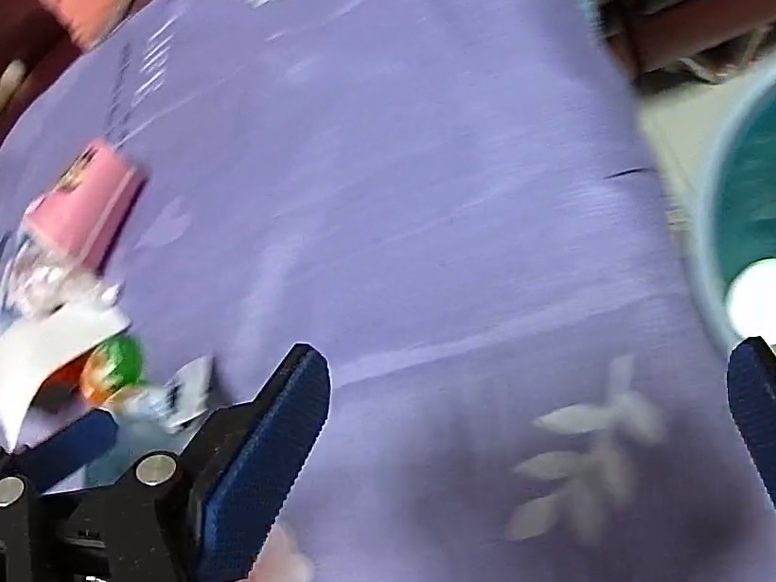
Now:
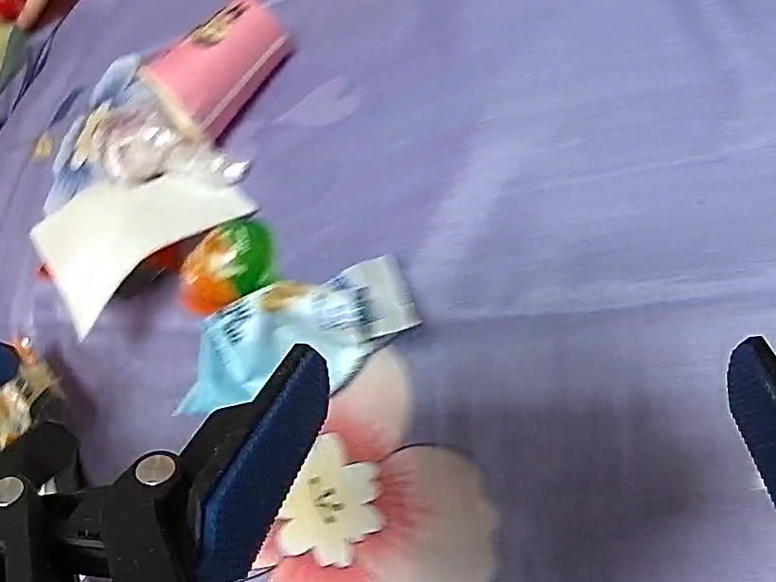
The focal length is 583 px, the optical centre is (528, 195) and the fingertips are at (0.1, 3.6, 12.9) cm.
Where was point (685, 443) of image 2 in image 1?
[438, 498]
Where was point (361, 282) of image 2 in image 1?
[185, 379]
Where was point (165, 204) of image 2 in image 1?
[61, 331]
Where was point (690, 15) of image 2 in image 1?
[436, 77]
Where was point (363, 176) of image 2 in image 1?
[197, 284]
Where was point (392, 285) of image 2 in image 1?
[201, 379]
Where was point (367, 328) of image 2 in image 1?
[173, 419]
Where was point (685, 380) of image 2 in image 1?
[430, 440]
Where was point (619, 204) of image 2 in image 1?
[371, 280]
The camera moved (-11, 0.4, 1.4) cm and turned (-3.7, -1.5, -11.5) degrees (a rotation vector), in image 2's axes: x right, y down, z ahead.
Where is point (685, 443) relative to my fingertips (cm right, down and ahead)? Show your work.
In image 1: (438, 498)
Lens distortion: too large to triangulate
Depth ~ 19.9 cm
Right of the camera ~ 5.9 cm
Down from the camera ~ 9.3 cm
From the fingertips = (right, down, depth) - fingertips = (5.9, 9.3, 19.9) - (0.1, 3.6, 12.9) = (5.8, 5.7, 7.0) cm
Between the fingers? no
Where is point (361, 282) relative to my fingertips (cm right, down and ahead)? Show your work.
In image 1: (185, 379)
Lens distortion: too large to triangulate
Depth ~ 24.1 cm
Right of the camera ~ -7.1 cm
Down from the camera ~ 3.7 cm
From the fingertips = (right, down, depth) - fingertips = (-7.1, 3.7, 24.1) - (0.1, 3.6, 12.9) = (-7.2, 0.1, 11.2) cm
Between the fingers? no
